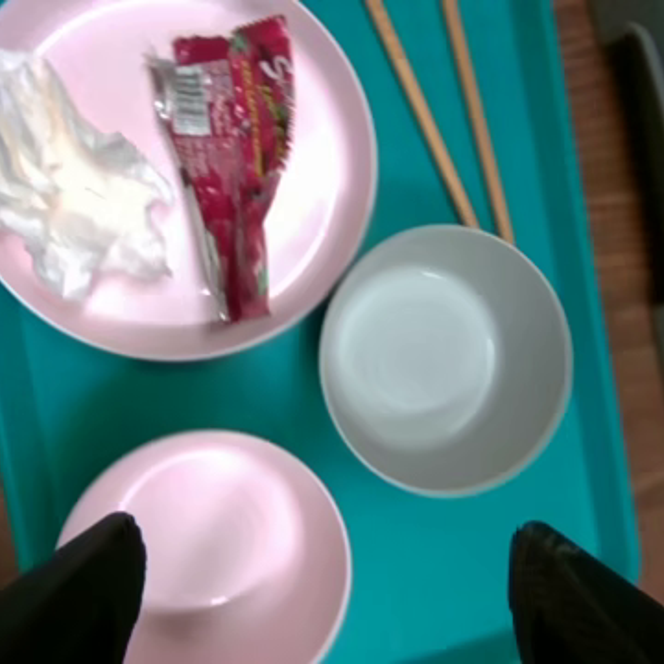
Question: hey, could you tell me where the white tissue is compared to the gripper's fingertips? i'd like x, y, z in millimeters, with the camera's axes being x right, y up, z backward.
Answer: [-113, 98, -161]

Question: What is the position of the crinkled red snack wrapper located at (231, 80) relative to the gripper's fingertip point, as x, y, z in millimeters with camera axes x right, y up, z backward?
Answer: [-44, 149, -176]

